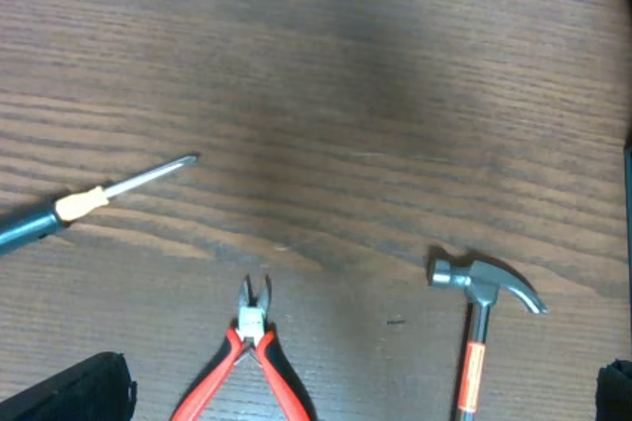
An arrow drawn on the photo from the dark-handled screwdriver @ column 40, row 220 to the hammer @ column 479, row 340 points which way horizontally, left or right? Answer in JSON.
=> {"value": "right"}
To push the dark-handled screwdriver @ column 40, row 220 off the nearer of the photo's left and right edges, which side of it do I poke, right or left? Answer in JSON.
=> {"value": "right"}
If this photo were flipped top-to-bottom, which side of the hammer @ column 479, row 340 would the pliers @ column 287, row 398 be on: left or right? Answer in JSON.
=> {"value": "left"}
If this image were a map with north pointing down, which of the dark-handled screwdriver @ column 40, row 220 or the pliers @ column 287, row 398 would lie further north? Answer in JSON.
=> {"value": "the pliers"}
